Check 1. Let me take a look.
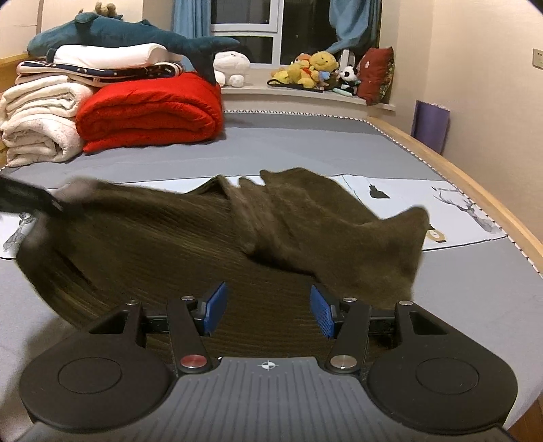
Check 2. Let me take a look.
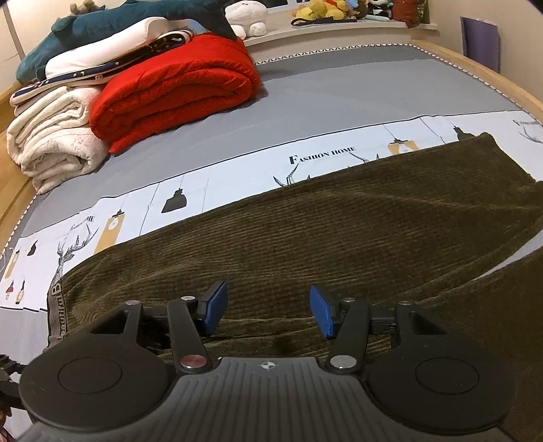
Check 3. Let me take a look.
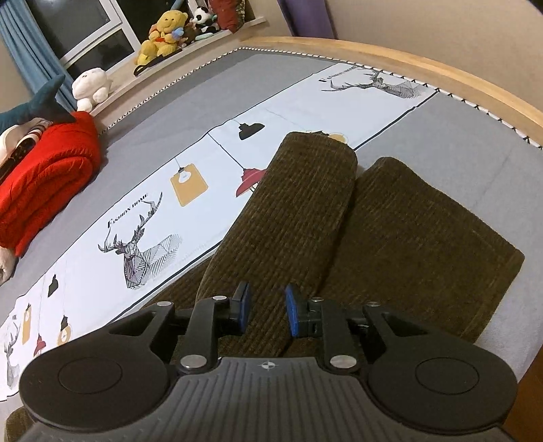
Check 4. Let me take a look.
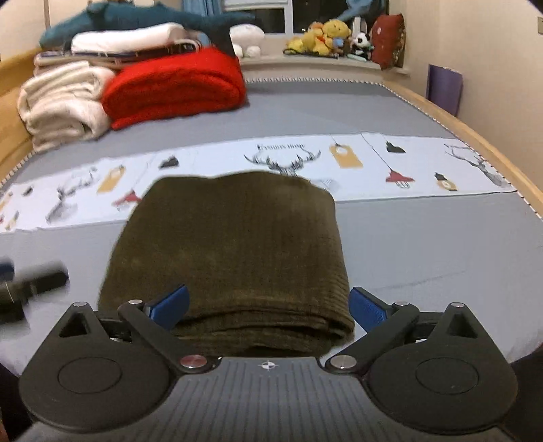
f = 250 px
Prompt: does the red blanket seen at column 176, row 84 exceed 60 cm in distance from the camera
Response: yes

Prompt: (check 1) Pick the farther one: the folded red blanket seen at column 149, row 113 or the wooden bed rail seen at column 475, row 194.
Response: the folded red blanket

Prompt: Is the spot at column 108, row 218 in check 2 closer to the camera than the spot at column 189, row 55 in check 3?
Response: yes

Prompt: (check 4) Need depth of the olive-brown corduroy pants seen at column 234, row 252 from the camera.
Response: about 31.7 cm

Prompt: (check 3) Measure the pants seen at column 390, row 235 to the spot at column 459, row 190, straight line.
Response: about 13.6 cm

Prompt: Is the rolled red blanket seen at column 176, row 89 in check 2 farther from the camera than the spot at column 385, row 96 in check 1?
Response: no

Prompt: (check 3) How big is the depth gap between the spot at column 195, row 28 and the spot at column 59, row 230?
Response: about 48.9 cm

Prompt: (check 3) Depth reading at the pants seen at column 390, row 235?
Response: about 25.4 cm

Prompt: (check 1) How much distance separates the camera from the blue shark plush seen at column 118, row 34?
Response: about 73.3 cm

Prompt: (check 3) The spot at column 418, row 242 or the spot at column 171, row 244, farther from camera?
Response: the spot at column 171, row 244

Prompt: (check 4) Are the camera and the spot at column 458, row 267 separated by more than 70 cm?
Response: no

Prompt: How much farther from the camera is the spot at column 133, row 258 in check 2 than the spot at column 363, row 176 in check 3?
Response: 8.8 cm

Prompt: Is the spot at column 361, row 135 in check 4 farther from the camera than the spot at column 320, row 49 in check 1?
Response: no

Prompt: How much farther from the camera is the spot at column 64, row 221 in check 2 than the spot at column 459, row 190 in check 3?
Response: 34.6 cm

